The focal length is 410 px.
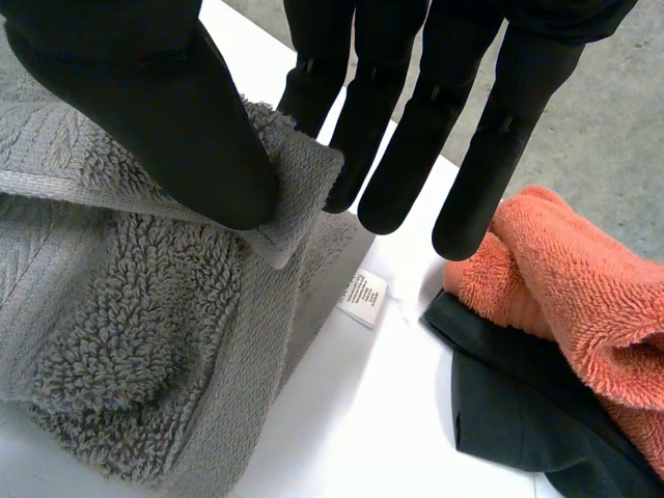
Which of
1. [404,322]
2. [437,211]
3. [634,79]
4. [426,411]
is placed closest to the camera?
[426,411]

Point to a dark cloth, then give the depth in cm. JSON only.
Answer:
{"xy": [519, 415], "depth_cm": 21.3}

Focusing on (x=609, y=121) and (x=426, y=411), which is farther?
(x=609, y=121)

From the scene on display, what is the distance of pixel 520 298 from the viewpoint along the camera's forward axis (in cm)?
22.5

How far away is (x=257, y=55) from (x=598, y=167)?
18.67 inches

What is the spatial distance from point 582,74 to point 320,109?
518 millimetres

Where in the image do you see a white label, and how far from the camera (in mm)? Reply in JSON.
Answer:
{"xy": [360, 299], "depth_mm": 249}

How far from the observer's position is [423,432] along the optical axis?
20.3cm

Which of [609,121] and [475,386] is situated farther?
[609,121]

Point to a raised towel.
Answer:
(115, 323)

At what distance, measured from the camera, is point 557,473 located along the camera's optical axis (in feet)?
0.69

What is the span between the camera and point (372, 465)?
0.18 metres

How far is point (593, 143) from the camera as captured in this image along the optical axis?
532 millimetres

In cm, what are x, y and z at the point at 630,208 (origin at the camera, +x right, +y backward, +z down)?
(41.1, -55.2, -5.1)

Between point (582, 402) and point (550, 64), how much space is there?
0.20m

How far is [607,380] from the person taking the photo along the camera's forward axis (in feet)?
0.53

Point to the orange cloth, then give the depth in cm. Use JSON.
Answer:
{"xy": [560, 281], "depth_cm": 17.9}

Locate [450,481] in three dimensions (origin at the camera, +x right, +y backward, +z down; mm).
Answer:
(57, -190, 111)

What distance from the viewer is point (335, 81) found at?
0.13m

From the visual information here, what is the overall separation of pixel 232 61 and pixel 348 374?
1.360 feet

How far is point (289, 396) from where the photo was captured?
0.593 ft
